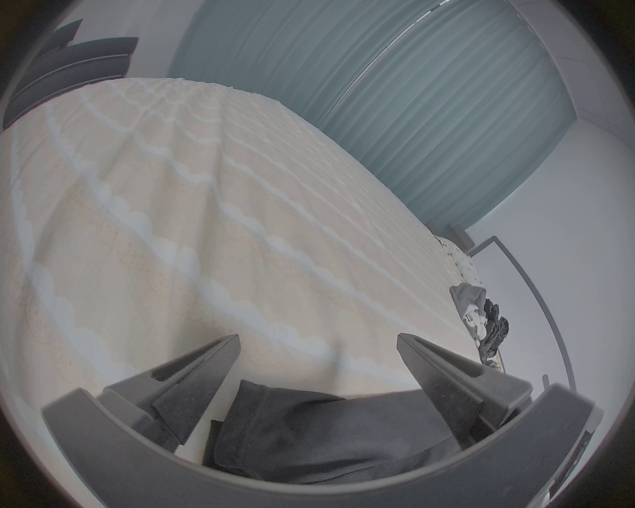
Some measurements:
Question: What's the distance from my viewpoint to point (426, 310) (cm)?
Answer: Looks like 29.9 cm.

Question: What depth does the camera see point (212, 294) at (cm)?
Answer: Looks like 10.1 cm.

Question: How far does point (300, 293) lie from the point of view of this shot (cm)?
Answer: Point (300, 293) sits about 14.8 cm away.

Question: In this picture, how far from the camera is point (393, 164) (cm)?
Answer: That's 126.6 cm.

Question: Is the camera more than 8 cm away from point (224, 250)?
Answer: yes

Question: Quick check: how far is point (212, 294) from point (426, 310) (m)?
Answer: Looks like 0.363 m.

